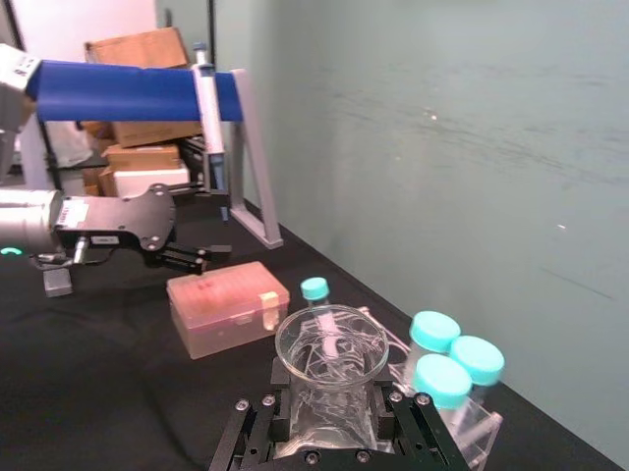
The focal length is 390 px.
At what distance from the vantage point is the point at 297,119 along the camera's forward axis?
4.201 feet

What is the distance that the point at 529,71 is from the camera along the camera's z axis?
2.170 ft

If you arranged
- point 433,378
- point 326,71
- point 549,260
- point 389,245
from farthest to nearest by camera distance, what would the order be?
1. point 326,71
2. point 389,245
3. point 549,260
4. point 433,378

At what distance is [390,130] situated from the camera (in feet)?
3.129

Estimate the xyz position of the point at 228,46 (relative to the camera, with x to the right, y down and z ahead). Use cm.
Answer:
(-35.1, -79.4, 160.3)

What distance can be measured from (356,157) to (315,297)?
81.1cm

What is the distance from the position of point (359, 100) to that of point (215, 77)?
0.557 m

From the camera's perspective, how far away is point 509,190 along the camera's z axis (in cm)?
73.4

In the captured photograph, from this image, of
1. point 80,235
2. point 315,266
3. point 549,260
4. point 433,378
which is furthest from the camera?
point 549,260

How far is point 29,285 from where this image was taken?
19.49 inches

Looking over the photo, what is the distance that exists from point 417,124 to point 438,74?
0.378 ft

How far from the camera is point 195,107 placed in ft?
1.766

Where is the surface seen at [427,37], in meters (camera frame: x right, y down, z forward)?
(0.243, -0.425, 0.819)

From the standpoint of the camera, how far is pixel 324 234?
4.225 feet

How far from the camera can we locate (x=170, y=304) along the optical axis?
0.483m

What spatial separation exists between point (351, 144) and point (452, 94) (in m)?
0.345

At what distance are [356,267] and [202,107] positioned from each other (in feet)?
2.497

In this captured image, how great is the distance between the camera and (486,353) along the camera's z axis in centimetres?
26.1

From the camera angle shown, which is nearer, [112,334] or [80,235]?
[80,235]

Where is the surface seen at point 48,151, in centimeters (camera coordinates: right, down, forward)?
(-72.8, -23.5, 105.6)

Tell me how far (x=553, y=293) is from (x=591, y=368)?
0.141 meters

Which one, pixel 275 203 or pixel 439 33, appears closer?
pixel 439 33

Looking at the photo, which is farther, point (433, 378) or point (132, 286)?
point (132, 286)
